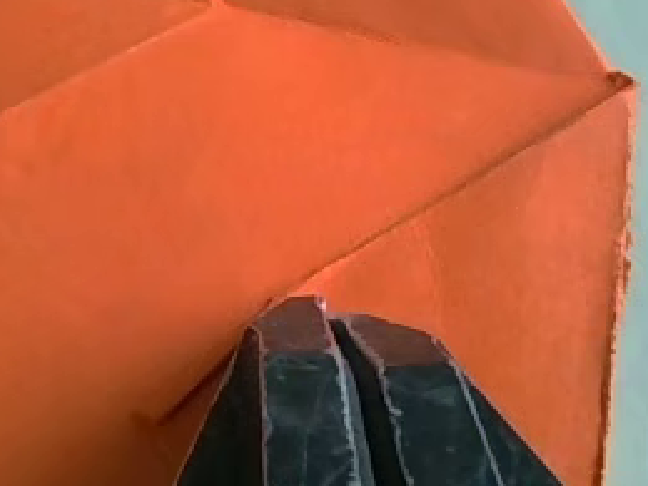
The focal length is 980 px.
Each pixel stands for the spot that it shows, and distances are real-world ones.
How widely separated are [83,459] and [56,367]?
0.011 meters

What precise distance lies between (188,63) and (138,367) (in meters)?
0.039

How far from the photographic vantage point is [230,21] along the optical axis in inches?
4.80

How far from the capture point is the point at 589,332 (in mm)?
106

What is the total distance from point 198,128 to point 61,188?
18 mm

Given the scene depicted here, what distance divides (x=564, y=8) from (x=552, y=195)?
0.028 metres

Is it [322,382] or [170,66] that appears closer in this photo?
[322,382]

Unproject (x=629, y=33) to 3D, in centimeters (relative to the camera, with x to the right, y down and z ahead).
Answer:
(3.8, -2.6, 12.4)

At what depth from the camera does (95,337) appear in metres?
0.103

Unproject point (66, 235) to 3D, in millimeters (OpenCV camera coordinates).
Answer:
(-29, -1, 109)

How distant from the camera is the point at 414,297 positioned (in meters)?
0.107

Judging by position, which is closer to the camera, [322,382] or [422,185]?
[322,382]

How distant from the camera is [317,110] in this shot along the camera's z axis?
4.66 inches

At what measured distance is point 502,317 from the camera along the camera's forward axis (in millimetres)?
106

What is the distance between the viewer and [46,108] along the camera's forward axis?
11.4 centimetres

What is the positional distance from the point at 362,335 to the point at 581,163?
39mm

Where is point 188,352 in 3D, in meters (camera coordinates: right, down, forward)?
(-0.014, 0.011, 0.102)

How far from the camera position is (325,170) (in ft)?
0.379

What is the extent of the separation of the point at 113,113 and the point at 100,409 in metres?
0.036

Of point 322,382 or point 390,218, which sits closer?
point 322,382

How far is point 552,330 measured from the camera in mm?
105
